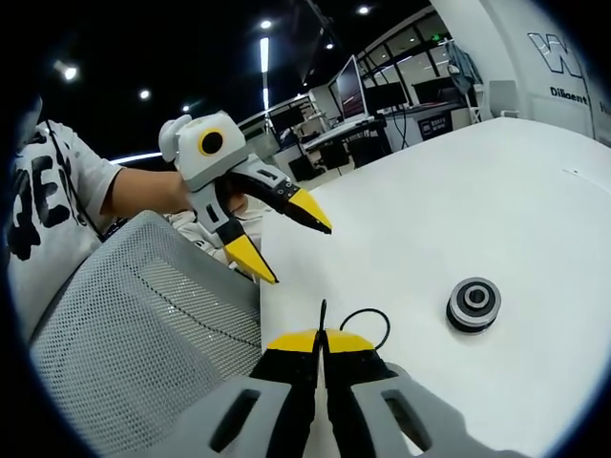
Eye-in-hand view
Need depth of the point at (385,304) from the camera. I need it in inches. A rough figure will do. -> ~6 in
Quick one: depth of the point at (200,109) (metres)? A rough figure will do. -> ~3.18 m
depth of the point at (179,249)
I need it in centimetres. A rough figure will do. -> ~21 cm
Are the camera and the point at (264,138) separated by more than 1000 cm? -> nope
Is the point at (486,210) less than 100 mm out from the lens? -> nope
